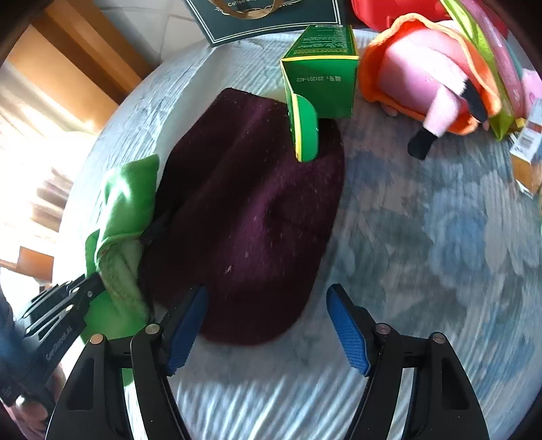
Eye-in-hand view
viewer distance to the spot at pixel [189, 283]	143 mm
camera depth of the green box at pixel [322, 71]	100 mm
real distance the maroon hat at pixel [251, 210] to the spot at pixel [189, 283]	69 mm
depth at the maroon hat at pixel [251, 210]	140 mm
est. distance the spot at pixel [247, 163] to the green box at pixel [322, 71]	85 mm
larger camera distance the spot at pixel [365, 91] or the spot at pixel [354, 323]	The spot at pixel [365, 91]
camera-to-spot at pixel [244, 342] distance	127 mm
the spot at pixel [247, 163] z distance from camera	147 mm
